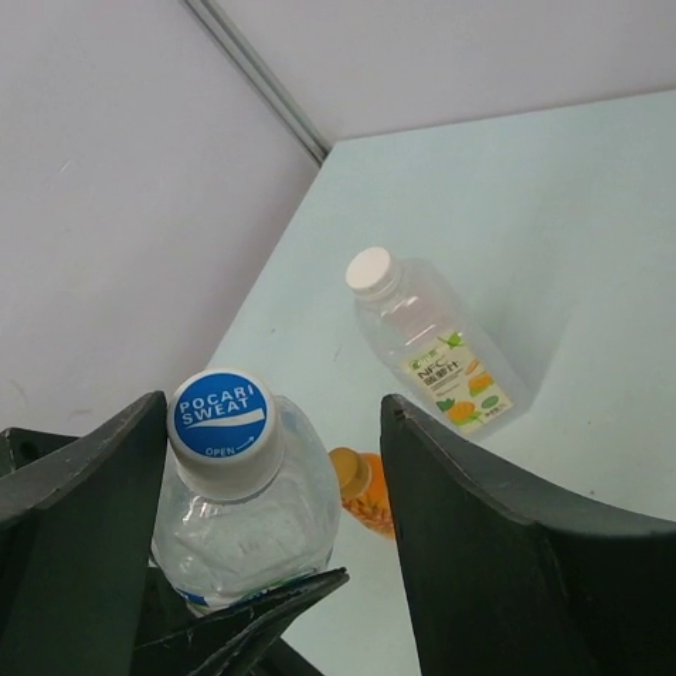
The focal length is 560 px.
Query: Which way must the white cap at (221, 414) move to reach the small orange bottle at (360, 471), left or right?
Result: right
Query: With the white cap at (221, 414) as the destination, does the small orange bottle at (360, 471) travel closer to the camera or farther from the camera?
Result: closer
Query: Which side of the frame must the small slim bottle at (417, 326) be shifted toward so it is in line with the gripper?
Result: left
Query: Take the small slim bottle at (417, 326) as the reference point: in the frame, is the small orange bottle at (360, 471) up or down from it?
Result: down
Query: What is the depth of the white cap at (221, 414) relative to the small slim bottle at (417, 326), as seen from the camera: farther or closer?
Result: closer
